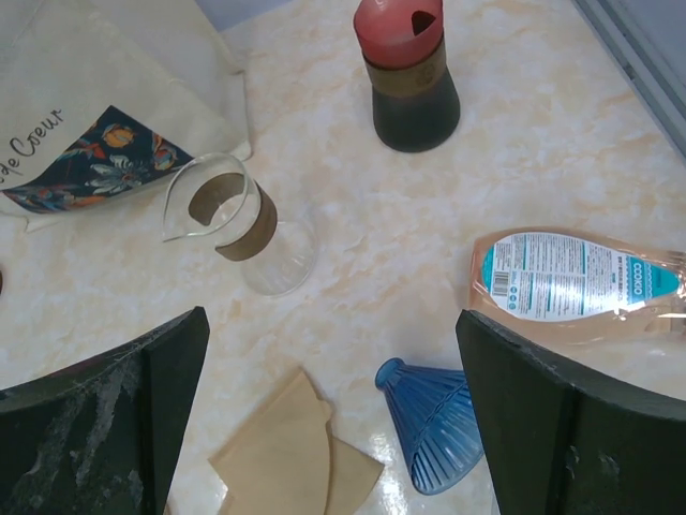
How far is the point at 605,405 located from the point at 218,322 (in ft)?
1.296

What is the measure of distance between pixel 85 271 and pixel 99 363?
48.3cm

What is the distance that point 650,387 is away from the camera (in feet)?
0.988

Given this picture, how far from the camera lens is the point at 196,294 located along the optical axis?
444mm

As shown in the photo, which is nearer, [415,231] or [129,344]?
[129,344]

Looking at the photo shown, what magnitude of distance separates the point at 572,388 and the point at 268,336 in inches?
13.64

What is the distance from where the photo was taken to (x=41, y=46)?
0.308 metres

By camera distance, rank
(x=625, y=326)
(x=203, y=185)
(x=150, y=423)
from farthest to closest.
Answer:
(x=203, y=185) → (x=625, y=326) → (x=150, y=423)

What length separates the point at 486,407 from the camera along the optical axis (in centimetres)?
12.2

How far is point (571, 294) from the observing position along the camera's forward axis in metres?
0.293

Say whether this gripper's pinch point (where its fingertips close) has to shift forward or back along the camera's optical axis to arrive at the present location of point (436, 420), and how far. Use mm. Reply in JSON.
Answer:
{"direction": "forward", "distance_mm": 146}

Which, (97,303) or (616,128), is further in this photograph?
(97,303)

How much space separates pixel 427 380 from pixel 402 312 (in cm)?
8.0

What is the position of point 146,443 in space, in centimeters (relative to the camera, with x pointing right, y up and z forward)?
(-4.8, -4.4, 10.1)

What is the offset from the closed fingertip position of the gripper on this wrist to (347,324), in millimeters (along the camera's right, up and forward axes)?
(8, -38, 236)

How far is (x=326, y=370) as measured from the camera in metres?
0.375

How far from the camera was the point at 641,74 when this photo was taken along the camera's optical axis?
397 millimetres

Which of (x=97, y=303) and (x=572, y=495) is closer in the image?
(x=572, y=495)

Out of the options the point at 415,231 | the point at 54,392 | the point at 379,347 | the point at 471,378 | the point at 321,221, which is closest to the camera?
the point at 54,392

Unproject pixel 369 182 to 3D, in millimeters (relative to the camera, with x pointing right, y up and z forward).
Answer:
(27, 81, 435)

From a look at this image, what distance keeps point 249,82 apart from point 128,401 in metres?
0.528

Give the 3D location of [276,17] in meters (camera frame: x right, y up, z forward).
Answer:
(-0.093, 0.337, 0.577)

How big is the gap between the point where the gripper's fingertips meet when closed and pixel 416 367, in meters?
0.199

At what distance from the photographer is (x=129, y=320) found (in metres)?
0.457

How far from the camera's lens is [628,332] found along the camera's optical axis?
0.286 meters

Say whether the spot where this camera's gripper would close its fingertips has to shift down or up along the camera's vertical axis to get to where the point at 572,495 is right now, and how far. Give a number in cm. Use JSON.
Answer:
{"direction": "down", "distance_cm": 2.4}

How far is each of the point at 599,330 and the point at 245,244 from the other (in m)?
0.266
